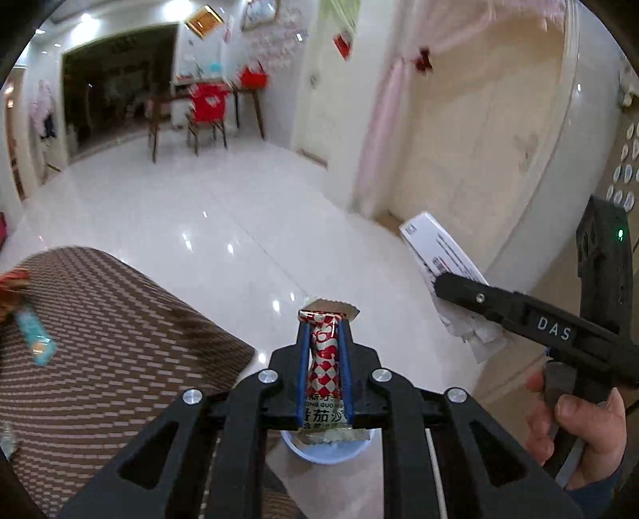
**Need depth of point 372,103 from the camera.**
The distance from the camera to point 372,103 is 125 cm.

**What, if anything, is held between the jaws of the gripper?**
The gripper is holding a wrapper-like packet with a red and white checkered pattern.

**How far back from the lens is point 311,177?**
From the viewpoint of this photo, point 311,177 is 215 cm away.

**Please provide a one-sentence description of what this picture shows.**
A wide-angle view shows a black gripper and a hand-held device in a room with a glossy pale floor, a brown patterned surface on the left, and a table with a chair in the background.

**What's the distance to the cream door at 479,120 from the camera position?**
The cream door at 479,120 sits 109 cm from the camera.

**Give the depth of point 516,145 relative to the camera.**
Judging by eye, point 516,145 is 98 cm from the camera.

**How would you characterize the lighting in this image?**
The room is brightly lit, with light reflections visible on the glossy floor.

